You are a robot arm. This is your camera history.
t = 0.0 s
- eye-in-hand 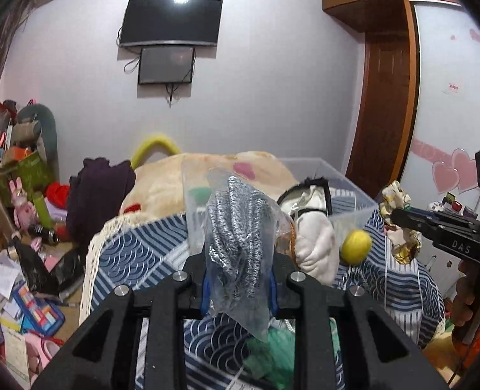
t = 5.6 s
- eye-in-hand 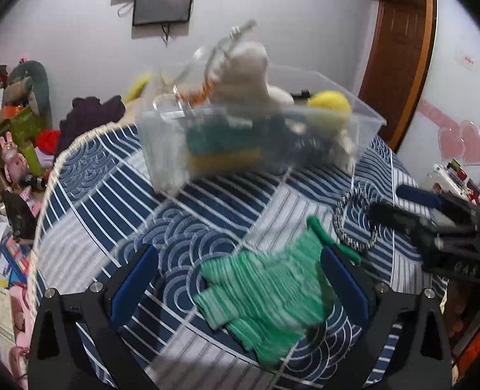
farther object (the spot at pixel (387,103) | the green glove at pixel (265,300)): the spot at pixel (387,103)
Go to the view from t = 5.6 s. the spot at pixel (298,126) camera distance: 15.4 cm
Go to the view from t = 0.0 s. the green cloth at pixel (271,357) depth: 12.8 cm
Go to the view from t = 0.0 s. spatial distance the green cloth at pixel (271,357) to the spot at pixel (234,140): 161.6 cm
